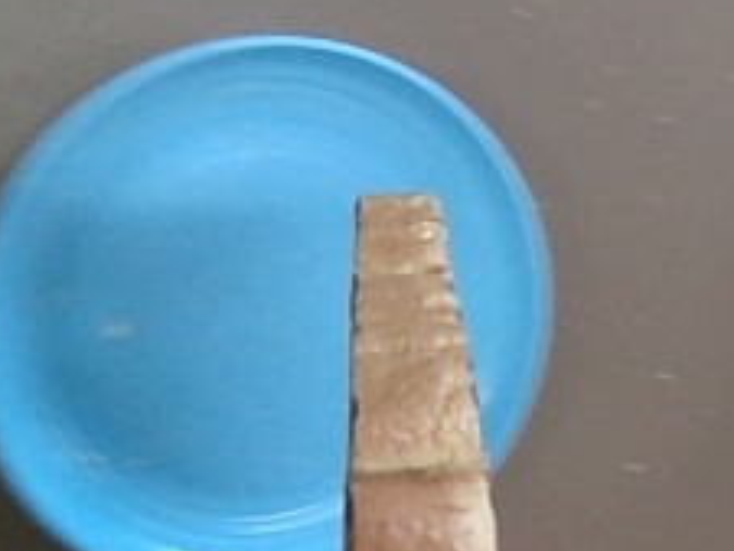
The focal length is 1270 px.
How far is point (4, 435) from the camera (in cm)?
40.3
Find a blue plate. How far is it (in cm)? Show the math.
Location: (158, 285)
Endpoints: (11, 487), (490, 131)
Apparent size = √((490 − 11)² + (487 − 131)²) = 597 px
True size ≈ 19.9 cm
Distance from the camera = focal length × true size ÷ apparent size = 1270 × 19.9 ÷ 597 = 42.3 cm
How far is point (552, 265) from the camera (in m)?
0.497
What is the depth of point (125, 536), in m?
0.433
